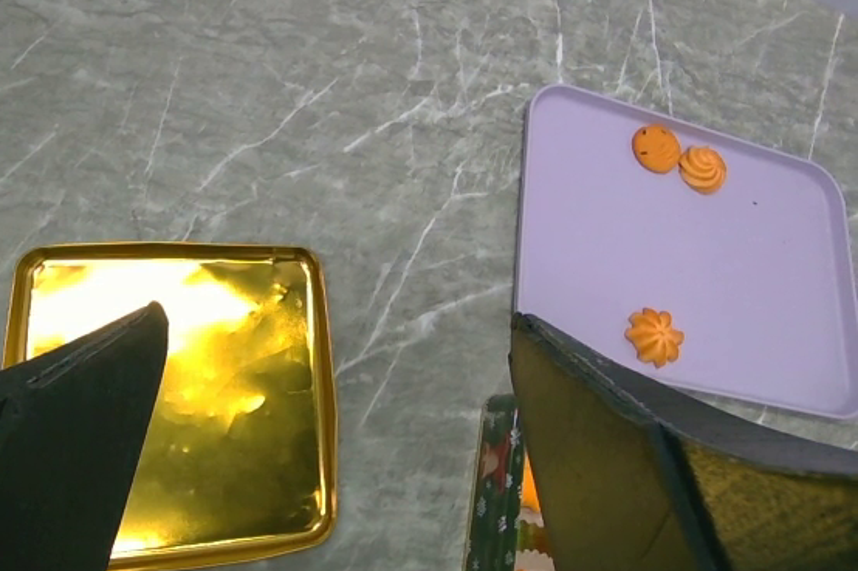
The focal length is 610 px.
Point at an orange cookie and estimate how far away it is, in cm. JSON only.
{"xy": [657, 147], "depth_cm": 49.0}
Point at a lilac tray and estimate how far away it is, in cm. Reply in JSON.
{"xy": [745, 262], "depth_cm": 48.6}
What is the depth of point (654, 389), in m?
0.095
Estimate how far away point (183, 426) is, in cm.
34.5
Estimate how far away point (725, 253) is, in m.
0.483
